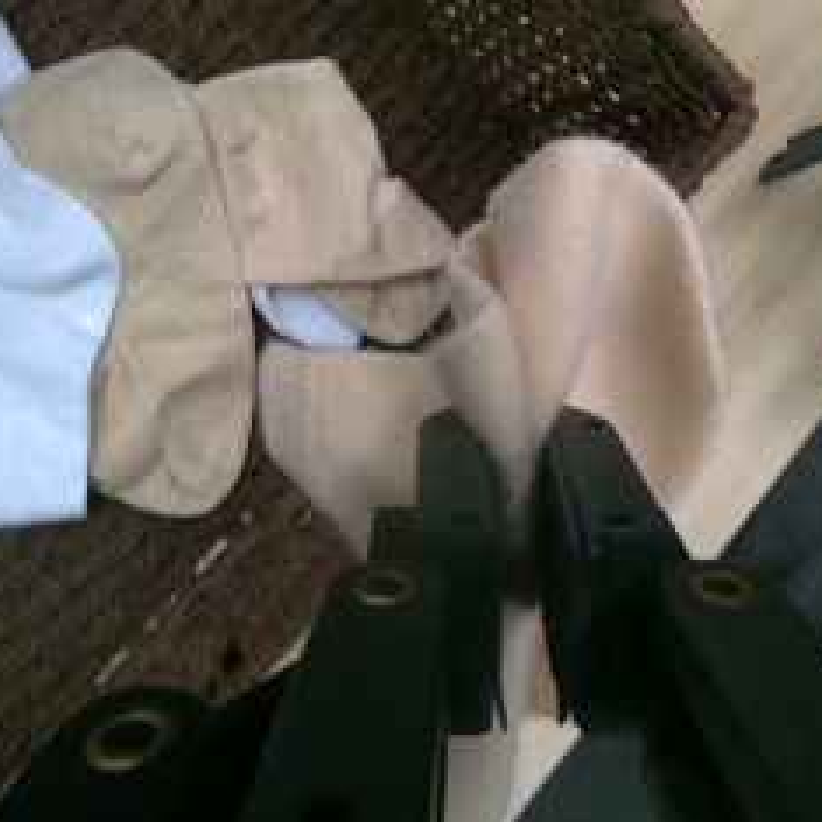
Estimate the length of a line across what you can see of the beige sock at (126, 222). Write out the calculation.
Physical size ~ 16.5 cm
Opposite edges: (83, 57), (202, 510)
Size in the image = sqrt((202 - 83)**2 + (510 - 57)**2) = 468 px
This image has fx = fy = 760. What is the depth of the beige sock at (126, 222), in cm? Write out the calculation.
Distance from the camera = focal length * physical size / size in the image = 760 * 16.5 / 468 = 26.8 cm
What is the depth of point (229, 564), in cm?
26.0
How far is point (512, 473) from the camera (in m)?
0.105
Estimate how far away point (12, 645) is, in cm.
27.1
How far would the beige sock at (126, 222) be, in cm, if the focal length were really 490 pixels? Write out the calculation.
Distance from the camera = focal length * physical size / size in the image = 490 * 16.5 / 468 = 17.3 cm
